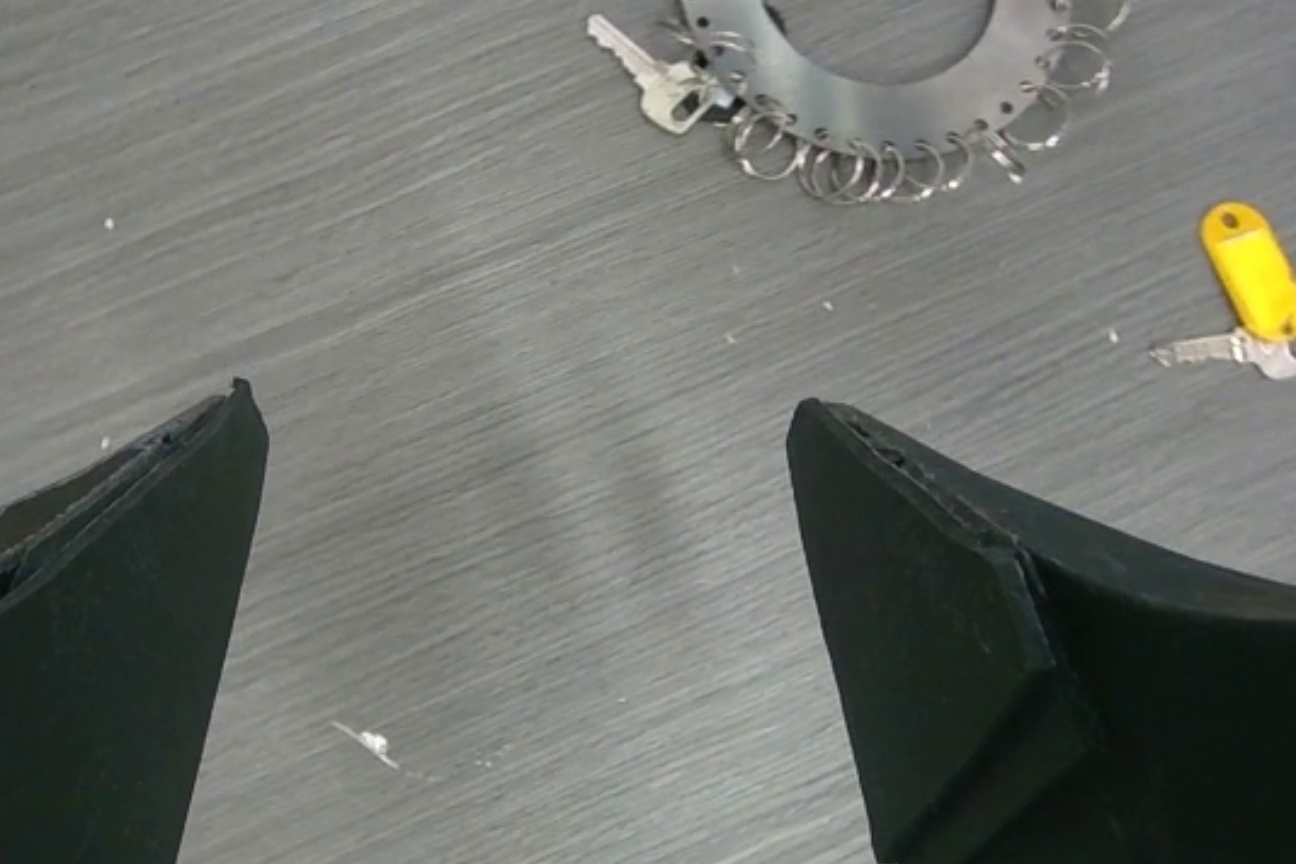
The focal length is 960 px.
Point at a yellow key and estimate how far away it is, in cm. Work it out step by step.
Location: (1275, 309)
Edge pixels: (1227, 289), (1284, 256)
Size in the image = sqrt((1284 - 1227)^2 + (289 - 256)^2) = 66 px
Real size: about 2.2 cm
Depth = focal length * real size / size in the image = 960 * 2.2 / 66 = 32.0 cm
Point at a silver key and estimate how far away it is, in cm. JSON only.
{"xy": [678, 95], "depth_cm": 32.2}
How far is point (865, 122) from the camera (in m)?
0.322
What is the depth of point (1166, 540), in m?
0.298
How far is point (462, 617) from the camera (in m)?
0.292
